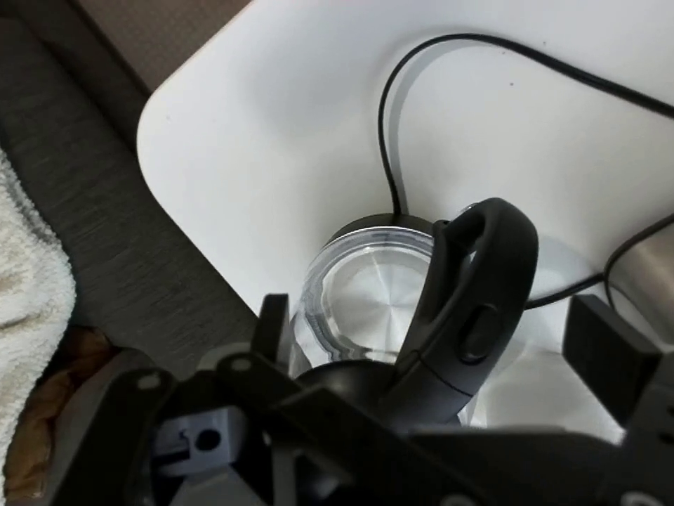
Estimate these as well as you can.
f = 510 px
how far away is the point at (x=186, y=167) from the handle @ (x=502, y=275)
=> About 31.1 centimeters.
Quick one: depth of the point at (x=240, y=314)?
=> About 102.8 centimeters.
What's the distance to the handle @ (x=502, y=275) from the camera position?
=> About 28.6 centimeters.
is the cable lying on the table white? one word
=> No
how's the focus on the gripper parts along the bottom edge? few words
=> Somewhat soft and blurry
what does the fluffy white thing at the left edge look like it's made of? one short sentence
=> It looks like soft, fleecy fabric.
